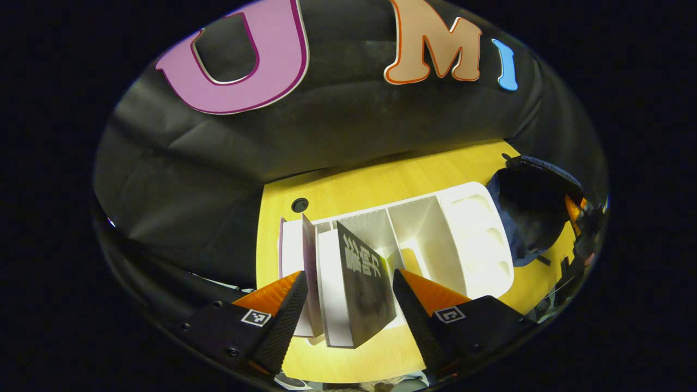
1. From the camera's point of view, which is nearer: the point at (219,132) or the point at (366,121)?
point at (219,132)
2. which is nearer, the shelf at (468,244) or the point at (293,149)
shelf at (468,244)
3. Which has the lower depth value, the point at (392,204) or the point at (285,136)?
point at (392,204)
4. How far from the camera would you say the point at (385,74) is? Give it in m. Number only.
0.243
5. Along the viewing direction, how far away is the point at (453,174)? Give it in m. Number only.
0.523
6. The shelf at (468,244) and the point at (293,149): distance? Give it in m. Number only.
0.431
